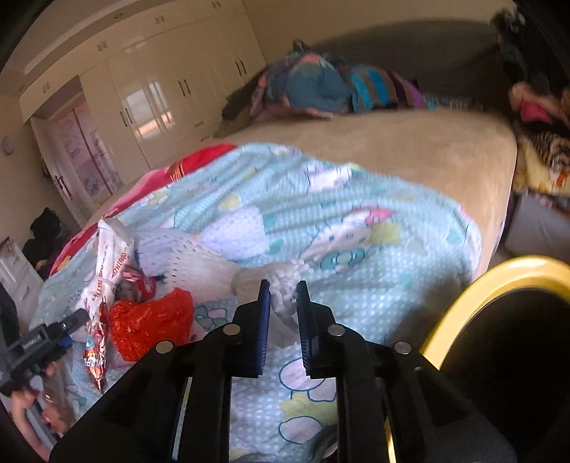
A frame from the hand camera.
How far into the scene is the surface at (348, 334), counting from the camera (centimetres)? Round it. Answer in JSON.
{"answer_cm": 7}

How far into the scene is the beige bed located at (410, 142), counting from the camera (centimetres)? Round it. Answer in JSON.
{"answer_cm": 44}

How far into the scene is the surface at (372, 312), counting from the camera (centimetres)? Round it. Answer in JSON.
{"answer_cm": 15}

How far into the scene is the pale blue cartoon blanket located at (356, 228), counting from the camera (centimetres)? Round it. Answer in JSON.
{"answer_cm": 23}

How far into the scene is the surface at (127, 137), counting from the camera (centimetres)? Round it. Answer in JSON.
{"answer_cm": 192}

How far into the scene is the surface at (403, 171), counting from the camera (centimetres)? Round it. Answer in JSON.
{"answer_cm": 33}

